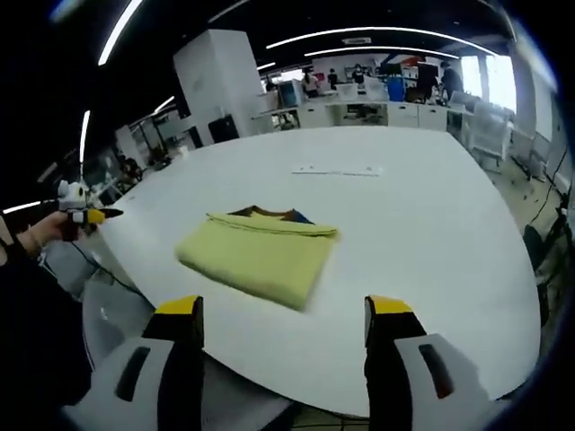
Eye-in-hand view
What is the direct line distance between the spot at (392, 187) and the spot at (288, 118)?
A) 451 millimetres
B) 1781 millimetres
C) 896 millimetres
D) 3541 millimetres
D)
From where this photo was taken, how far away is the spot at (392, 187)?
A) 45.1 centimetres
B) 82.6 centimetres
A)
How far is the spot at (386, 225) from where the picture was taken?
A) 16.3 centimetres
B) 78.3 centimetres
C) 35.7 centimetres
C)
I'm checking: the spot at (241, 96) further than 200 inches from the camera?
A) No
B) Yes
A)
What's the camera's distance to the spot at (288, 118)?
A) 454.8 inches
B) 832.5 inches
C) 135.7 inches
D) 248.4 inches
C)
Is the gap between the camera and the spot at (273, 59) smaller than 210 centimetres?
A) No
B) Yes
A)
